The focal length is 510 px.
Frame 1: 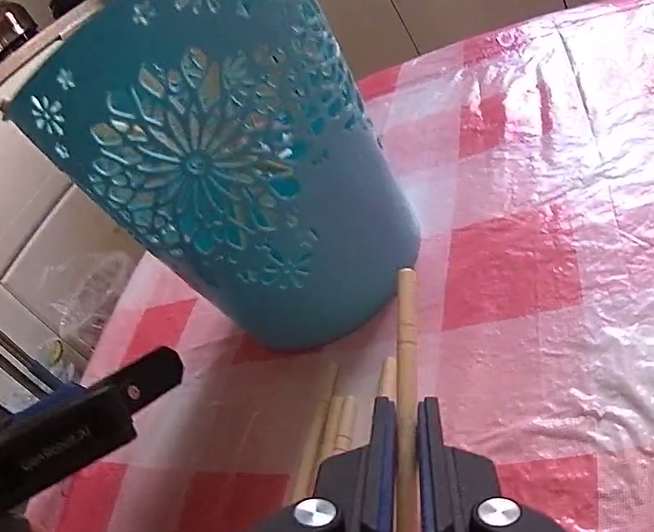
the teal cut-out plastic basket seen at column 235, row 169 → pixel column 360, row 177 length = 5.1cm.
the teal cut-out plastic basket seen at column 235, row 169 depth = 16.0cm.
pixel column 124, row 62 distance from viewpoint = 13.0cm.
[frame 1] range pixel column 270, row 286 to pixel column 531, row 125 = 16.0cm.
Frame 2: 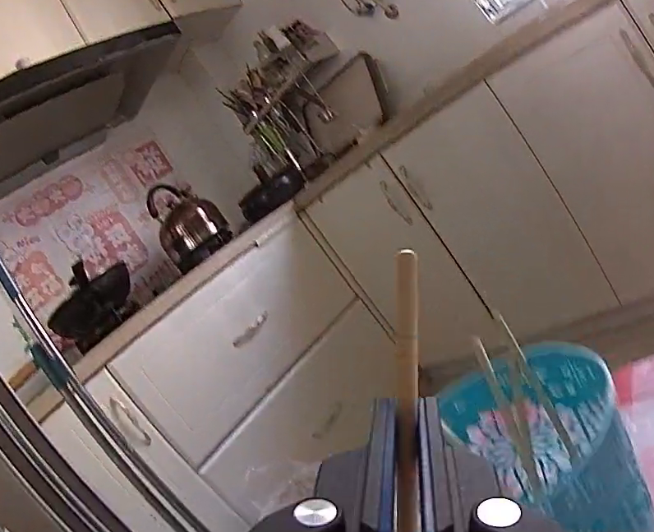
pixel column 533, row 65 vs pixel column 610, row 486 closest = Pixel column 610, row 486.
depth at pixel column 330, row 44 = 181.6cm.
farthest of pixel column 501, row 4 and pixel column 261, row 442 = Pixel column 501, row 4.
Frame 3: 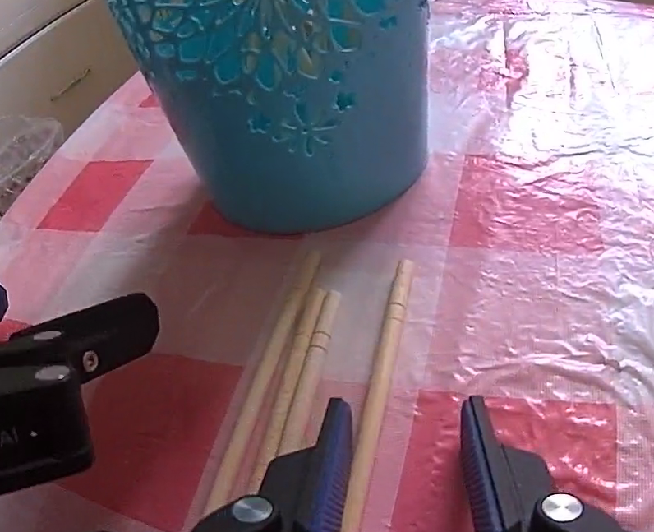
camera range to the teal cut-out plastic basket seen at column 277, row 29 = 13.2cm.
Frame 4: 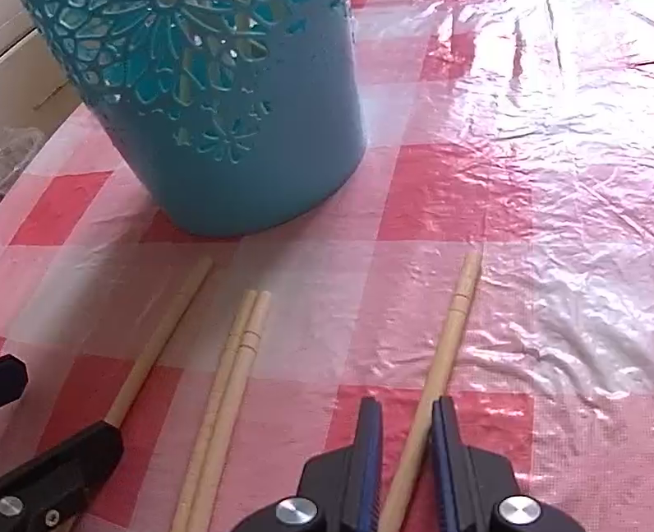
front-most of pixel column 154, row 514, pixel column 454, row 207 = Pixel column 154, row 514.
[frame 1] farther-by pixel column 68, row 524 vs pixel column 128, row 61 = 9.6cm.
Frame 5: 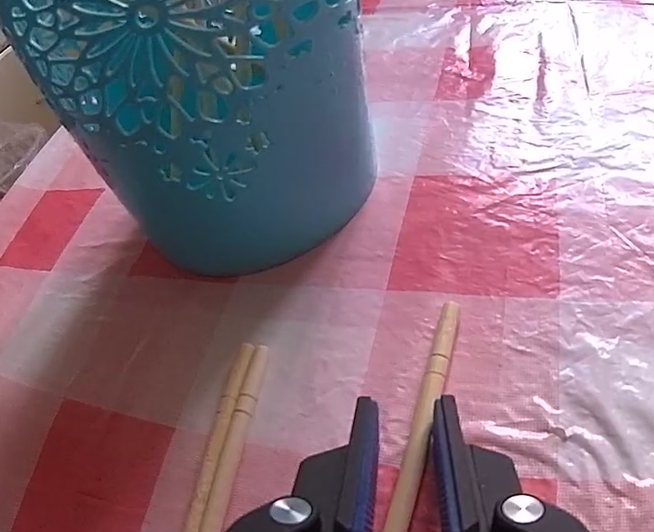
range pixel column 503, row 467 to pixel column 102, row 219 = 21.3cm.
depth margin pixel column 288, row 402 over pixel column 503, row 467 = 5.4cm.
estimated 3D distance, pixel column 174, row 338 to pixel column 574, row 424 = 13.0cm.
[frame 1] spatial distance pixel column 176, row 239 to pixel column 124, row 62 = 6.9cm.
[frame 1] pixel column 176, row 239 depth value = 17.9cm.
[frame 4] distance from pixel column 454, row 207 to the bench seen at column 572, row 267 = 4.9cm.
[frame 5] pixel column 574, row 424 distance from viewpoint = 11.3cm.
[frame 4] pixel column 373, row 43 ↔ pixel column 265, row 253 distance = 17.0cm.
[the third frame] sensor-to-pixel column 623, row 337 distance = 12.8cm.
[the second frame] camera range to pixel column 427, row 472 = 9.3cm.
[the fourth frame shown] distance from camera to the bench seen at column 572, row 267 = 14.6cm.
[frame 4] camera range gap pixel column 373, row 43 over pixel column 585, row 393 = 16.8cm.
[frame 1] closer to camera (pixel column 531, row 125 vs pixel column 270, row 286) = Pixel column 270, row 286.
